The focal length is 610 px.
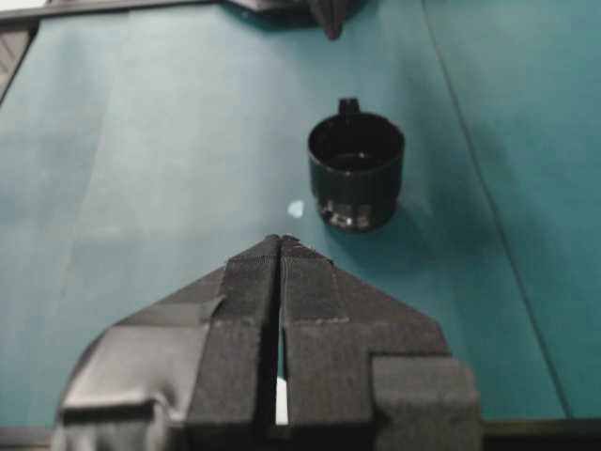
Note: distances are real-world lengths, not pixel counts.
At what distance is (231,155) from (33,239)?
0.180 metres

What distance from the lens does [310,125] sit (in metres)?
0.565

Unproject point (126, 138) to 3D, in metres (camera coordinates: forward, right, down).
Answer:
(0.579, -0.161, -0.091)

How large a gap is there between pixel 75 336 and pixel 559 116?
441mm

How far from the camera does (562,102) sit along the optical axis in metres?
0.553

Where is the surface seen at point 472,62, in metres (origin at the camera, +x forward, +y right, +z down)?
(0.609, 0.176, -0.172)

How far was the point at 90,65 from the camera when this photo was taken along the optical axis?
674 millimetres

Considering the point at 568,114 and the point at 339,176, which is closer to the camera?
the point at 339,176

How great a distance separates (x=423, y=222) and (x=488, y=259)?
0.058 m

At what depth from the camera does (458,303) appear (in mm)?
418

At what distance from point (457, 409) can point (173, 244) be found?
427mm

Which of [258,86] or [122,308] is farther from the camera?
[258,86]

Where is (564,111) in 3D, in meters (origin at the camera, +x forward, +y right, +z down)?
(0.545, 0.239, -0.110)

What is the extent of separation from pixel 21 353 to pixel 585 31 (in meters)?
0.604

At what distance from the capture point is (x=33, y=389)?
0.404 meters

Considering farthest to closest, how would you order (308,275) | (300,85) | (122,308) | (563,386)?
(300,85) > (122,308) > (563,386) > (308,275)

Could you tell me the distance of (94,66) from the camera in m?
0.672

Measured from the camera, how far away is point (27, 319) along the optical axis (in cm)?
44.4

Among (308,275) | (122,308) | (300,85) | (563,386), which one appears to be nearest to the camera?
(308,275)

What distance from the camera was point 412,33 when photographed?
656mm

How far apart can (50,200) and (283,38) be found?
0.307 metres

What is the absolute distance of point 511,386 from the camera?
1.225ft
